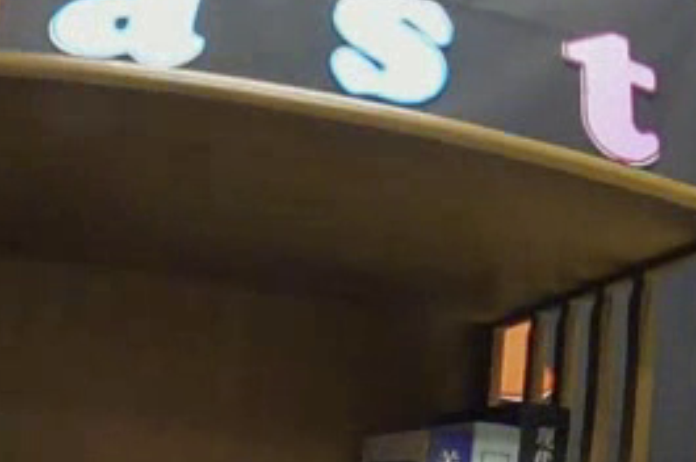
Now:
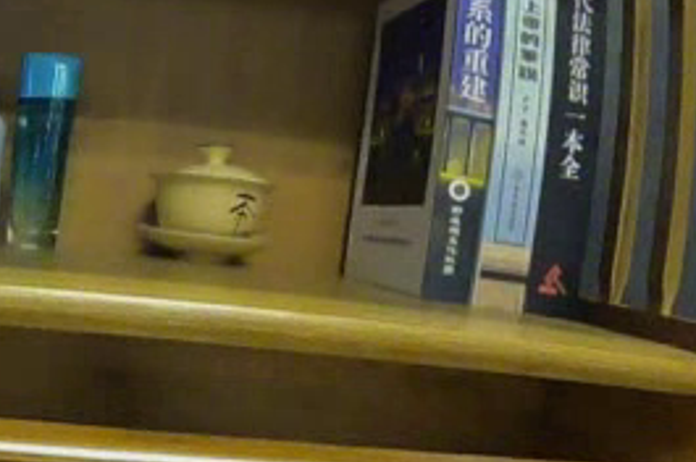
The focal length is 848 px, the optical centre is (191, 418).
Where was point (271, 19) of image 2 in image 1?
[266, 445]
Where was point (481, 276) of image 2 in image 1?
out of view
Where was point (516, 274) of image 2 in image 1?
out of view
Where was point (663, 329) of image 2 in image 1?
out of view
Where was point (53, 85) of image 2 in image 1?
out of view
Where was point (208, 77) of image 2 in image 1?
out of view
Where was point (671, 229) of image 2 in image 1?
out of view
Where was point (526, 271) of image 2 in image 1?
out of view
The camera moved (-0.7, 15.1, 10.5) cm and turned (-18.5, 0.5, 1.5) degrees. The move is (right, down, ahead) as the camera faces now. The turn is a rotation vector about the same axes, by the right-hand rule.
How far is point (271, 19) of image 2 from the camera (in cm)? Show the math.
In image 1: (266, 445)
Lens distortion: too large to triangulate
Estimated depth ≈ 59.0 cm
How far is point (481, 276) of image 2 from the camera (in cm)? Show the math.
In image 1: out of view, so can't triangulate
Estimated depth ≈ 46.6 cm
